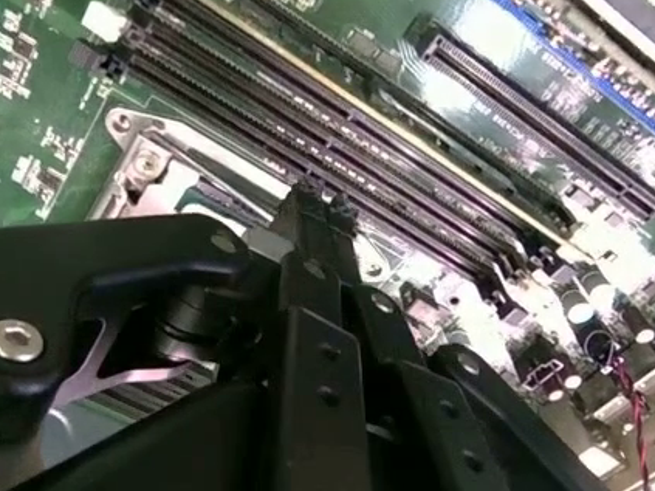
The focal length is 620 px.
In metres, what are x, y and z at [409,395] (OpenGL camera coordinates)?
(0.012, -0.022, -0.093)

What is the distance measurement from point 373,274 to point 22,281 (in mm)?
144

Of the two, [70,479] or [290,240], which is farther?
[290,240]

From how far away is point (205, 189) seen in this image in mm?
185

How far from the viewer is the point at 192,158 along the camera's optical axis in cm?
18.0

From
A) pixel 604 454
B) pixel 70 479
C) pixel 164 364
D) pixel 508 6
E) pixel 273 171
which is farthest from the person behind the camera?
pixel 604 454

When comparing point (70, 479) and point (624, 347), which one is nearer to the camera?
point (70, 479)

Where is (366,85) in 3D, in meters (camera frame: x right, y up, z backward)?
(0.010, 0.042, -0.166)

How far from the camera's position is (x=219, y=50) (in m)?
0.164

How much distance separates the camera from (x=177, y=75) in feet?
0.550

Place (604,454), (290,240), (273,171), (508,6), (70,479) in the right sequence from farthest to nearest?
(604,454), (273,171), (508,6), (290,240), (70,479)

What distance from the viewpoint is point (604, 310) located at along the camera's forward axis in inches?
8.85

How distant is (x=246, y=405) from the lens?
83 mm

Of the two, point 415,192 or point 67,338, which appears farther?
point 415,192

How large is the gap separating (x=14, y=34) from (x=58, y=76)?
15mm

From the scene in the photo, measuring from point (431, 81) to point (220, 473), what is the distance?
0.135 meters

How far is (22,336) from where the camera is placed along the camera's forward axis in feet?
0.227

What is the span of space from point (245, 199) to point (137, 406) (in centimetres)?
10.5

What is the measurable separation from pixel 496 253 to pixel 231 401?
0.141 metres

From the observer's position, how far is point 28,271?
7.9cm

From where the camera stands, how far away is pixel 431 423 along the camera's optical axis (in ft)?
0.285

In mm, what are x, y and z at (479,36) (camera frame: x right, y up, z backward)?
(40, 56, -171)

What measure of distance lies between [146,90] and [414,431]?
5.00 inches
